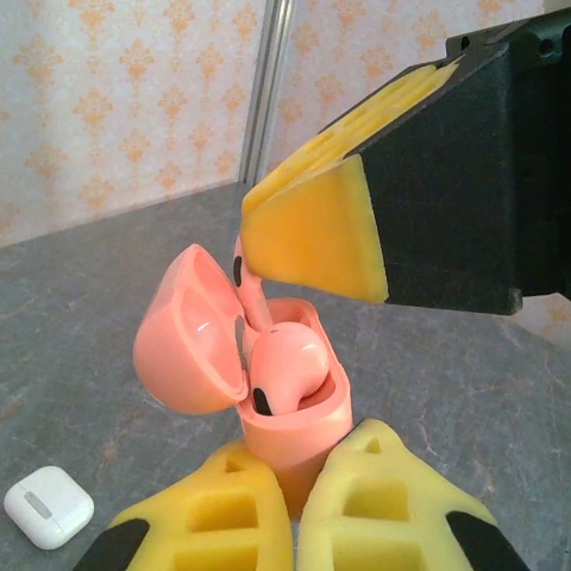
1. From a fixed spot the same distance from both, which of the small white case near (x=51, y=508) or the pink earbud near (x=289, y=368) would need less zoom to fill the frame?
1) the small white case
2) the pink earbud
1)
2. From a fixed spot the same distance from both, which of the small white case near (x=51, y=508) or the pink earbud near (x=289, y=368) would need less zoom to fill the frame?
1) the pink earbud
2) the small white case
2)
